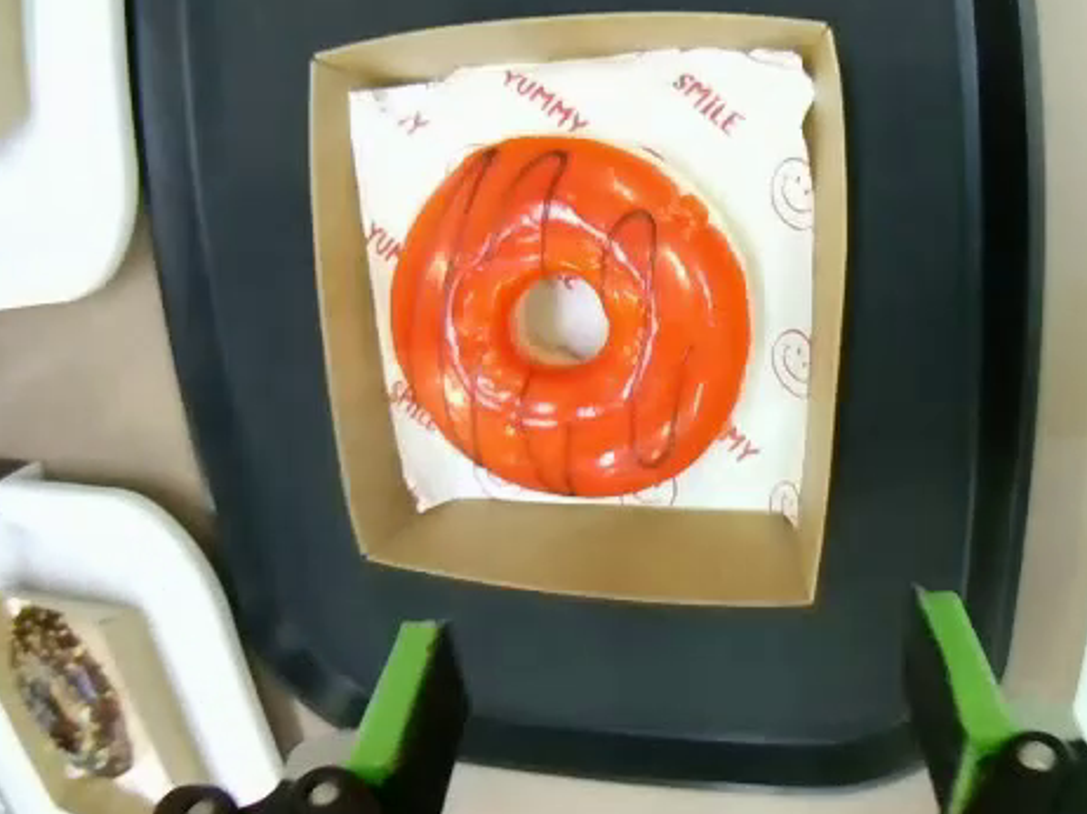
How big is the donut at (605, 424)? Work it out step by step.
Physical size ≈ 9.2 cm
Edge pixels: (397, 273), (746, 360)
Size in pixels = √((746 - 397)² + (360 - 273)²) = 360 px
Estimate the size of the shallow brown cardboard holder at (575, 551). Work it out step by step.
Physical size ≈ 15.1 cm
Edge pixels: (578, 17), (578, 594)
Size in pixels = 594 - 17 = 577 px
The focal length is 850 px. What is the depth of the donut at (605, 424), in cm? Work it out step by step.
Depth = focal length × physical size / size in pixels = 850 × 9.2 / 360 = 21.7 cm
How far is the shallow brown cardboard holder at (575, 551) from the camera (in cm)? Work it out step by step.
Depth = focal length × physical size / size in pixels = 850 × 15.1 / 577 = 22.2 cm
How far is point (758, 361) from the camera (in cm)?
22.5
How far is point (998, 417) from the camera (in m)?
0.217
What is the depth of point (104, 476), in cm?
30.9
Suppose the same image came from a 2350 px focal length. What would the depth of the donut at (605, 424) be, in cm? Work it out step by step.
Depth = focal length × physical size / size in pixels = 2350 × 9.2 / 360 = 60.1 cm
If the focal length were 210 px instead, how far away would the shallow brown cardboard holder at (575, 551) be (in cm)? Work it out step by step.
Depth = focal length × physical size / size in pixels = 210 × 15.1 / 577 = 5.5 cm
